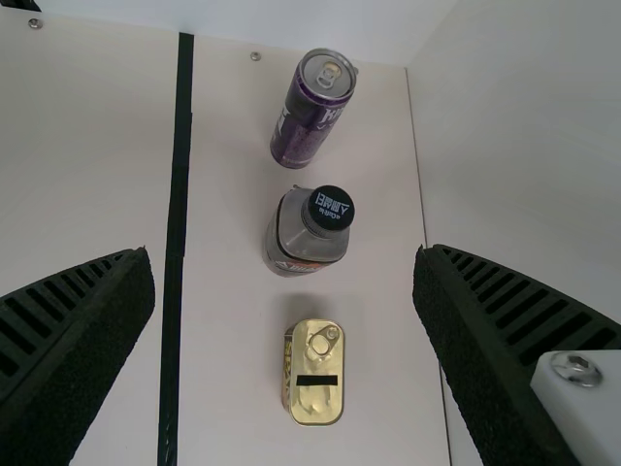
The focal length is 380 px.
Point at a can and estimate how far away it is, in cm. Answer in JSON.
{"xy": [322, 86], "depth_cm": 34.3}
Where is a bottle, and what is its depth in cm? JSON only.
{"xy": [307, 238], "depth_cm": 31.7}
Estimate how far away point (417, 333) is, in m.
0.467
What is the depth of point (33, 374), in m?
0.063
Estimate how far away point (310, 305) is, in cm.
44.1
